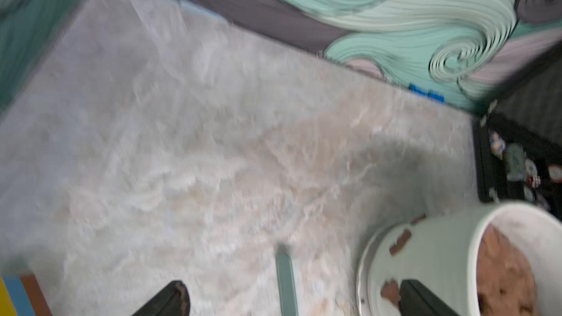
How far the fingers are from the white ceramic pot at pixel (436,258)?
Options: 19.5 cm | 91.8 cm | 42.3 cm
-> 19.5 cm
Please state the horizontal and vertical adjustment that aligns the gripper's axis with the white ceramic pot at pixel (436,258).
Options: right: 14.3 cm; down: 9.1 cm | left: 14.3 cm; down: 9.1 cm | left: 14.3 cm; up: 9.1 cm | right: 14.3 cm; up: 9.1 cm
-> right: 14.3 cm; down: 9.1 cm
